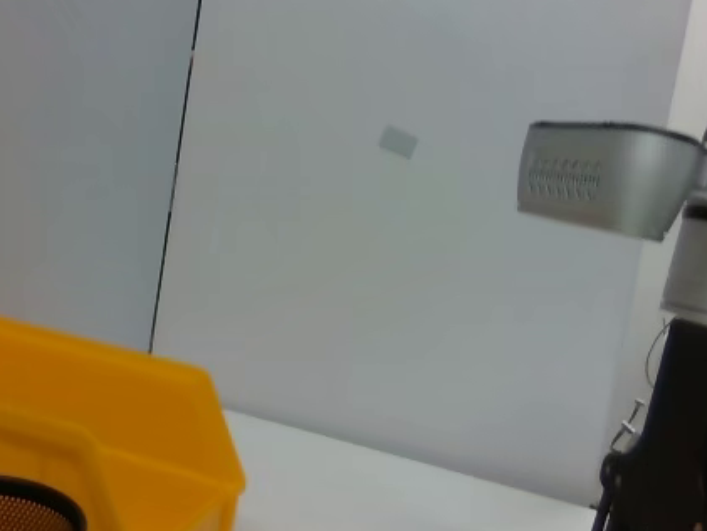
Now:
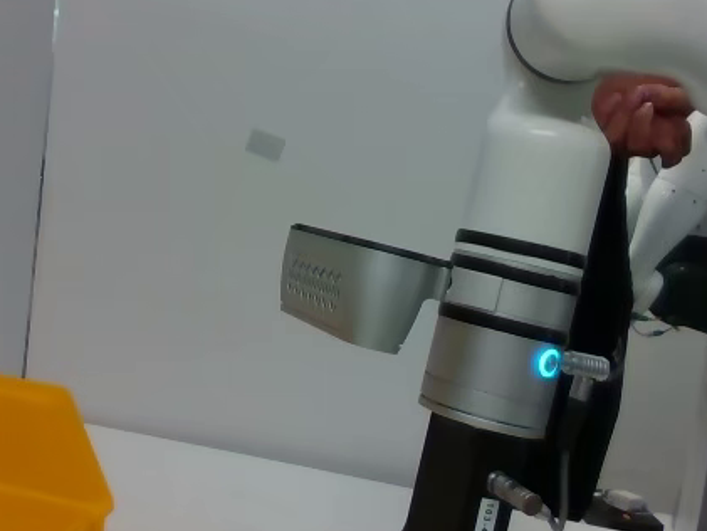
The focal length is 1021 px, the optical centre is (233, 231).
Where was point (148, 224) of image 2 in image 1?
[278, 215]
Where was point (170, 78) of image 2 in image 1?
[306, 72]
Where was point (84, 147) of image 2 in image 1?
[219, 137]
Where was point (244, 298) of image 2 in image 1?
[369, 292]
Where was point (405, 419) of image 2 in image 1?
[528, 422]
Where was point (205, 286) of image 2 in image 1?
[331, 278]
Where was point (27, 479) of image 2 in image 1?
[166, 454]
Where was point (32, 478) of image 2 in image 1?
[171, 453]
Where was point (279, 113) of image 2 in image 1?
[414, 111]
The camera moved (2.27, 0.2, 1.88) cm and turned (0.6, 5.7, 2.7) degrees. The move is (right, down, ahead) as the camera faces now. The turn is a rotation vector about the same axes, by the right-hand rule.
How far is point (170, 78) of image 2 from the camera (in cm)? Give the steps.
Match in image 1: (306, 72)
Lens distortion: small
Corrected for the turn = (306, 72) rotated by (-0.6, -5.7, -2.7) degrees = (197, 82)
Disparity in x = 197 − 170 = 27 px
Pixels from centre = 197 − 233 = -36 px
Depth = (focal length × move right − pixels from centre × move ahead) ÷ disparity = (1021 × 2.27 − (-36) × 1.88) ÷ 27 = (2317.67 − (-67.68)) ÷ 27 = 2385.35 ÷ 27 = 88.3 cm
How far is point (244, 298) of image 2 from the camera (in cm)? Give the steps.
Match in image 1: (369, 292)
Lens distortion: small
Corrected for the turn = (369, 292) rotated by (-0.6, -5.7, -2.7) degrees = (270, 298)
Disparity in x = 270 − 244 = 26 px
Pixels from centre = 270 − 233 = 37 px
Depth = (focal length × move right − pixels from centre × move ahead) ÷ disparity = (1021 × 2.27 − 37 × 1.88) ÷ 26 = (2317.67 − 69.56) ÷ 26 = 2248.11 ÷ 26 = 86.5 cm
